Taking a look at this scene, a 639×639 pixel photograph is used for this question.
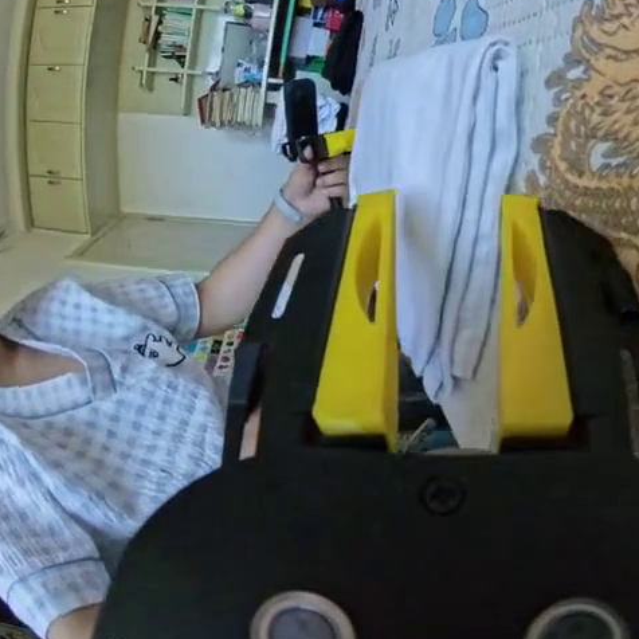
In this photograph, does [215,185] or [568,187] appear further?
[215,185]

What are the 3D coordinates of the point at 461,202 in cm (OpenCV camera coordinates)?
(5.4, -4.5, 13.4)

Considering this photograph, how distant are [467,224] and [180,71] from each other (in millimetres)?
2791

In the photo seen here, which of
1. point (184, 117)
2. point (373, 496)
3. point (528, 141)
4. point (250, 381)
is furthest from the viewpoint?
point (184, 117)

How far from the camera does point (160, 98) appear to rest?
92.25 inches

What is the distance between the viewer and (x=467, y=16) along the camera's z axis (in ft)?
0.47

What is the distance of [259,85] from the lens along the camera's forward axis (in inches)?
80.52

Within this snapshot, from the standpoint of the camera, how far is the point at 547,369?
0.06 m

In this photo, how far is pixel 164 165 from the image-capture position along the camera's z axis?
2.60m

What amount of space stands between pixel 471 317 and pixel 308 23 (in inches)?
97.87

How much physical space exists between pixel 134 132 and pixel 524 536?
10.148 ft

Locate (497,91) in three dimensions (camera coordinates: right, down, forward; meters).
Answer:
(0.063, -0.083, 0.110)

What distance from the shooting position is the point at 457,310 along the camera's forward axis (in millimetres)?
153

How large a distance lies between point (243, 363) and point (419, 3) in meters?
0.30

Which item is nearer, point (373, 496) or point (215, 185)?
point (373, 496)

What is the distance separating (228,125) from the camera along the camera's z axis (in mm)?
2204

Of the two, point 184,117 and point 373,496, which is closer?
point 373,496

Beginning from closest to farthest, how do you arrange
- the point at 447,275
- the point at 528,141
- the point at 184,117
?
1. the point at 528,141
2. the point at 447,275
3. the point at 184,117

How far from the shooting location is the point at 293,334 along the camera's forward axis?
0.275 feet

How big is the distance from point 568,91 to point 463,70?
0.169 ft

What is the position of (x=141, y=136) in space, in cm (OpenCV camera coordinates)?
(-138.1, -118.7, 248.1)

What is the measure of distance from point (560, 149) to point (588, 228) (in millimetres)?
33

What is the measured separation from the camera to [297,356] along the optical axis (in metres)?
0.08
